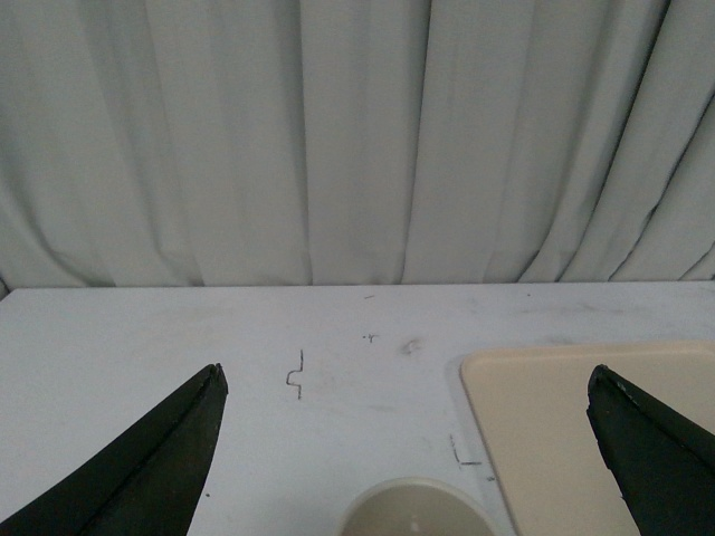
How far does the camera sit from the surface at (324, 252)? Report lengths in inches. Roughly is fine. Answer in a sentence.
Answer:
The estimated depth of the surface at (324, 252) from the camera is 21 inches.
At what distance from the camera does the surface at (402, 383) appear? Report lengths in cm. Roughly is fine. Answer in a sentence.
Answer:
Relative to the camera, the surface at (402, 383) sits at a depth of 45 centimetres.
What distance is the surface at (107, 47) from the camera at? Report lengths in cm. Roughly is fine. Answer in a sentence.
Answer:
The z-distance from the camera to the surface at (107, 47) is 41 centimetres.
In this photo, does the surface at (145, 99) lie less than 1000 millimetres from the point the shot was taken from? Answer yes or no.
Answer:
Yes.
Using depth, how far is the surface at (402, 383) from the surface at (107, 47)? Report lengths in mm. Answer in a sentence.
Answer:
A straight line from the surface at (402, 383) to the surface at (107, 47) would be 422 millimetres long.
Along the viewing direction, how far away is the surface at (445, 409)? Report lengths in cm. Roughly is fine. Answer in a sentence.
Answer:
The distance between the lens and the surface at (445, 409) is 42 centimetres.
